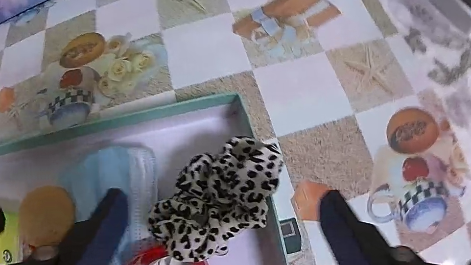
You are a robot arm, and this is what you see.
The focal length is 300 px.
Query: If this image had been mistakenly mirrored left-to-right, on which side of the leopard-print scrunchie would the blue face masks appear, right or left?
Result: right
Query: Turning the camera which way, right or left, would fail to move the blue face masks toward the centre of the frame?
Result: right
